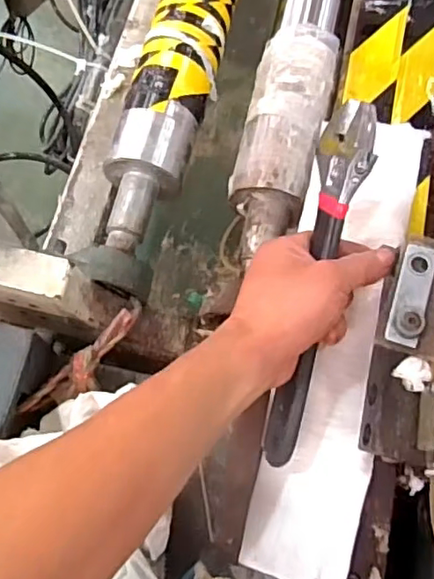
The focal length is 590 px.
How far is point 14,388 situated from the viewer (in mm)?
402

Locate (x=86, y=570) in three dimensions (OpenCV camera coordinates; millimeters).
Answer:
(-60, 129, 277)

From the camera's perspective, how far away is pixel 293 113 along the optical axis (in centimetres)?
50.0

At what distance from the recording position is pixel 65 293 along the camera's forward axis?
0.422 m

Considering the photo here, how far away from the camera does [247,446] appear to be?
40.6 centimetres

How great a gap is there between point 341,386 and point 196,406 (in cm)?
14.5

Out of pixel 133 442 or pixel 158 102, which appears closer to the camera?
pixel 133 442

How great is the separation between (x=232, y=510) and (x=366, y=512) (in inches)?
3.53

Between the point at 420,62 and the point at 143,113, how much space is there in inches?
9.79

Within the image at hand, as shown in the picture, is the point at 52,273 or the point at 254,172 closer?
the point at 52,273

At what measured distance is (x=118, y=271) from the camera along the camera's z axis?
45.4cm

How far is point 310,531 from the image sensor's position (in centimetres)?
39.0

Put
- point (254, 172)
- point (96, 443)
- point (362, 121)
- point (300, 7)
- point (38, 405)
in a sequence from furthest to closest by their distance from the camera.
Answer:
point (300, 7), point (254, 172), point (38, 405), point (362, 121), point (96, 443)

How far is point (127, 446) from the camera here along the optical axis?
293mm

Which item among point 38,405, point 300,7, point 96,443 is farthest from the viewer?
point 300,7

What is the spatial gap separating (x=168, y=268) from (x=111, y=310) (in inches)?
37.63

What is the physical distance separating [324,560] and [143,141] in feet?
1.140

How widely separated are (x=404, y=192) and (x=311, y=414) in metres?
0.193

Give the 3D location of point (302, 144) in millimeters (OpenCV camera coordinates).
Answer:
(72, -122, 492)

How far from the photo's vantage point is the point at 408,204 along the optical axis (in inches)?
18.44

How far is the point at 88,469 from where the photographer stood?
282 mm

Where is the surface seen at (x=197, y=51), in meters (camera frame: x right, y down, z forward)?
(-0.018, -0.217, 0.527)

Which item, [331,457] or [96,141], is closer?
[331,457]
